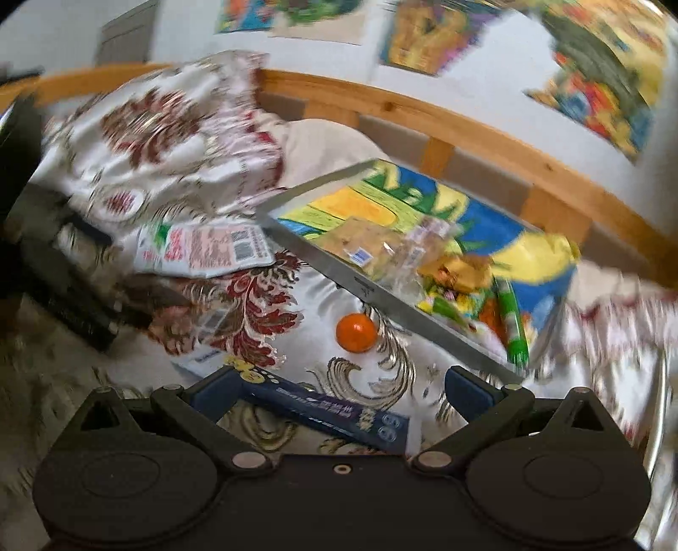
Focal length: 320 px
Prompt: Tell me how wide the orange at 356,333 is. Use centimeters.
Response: It measures about 3.5 cm.

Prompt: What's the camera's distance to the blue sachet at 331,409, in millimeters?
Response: The blue sachet at 331,409 sits about 189 mm away.

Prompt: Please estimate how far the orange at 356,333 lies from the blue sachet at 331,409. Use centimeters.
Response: Approximately 7.8 cm.

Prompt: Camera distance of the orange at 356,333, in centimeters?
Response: Close to 25.4 cm.

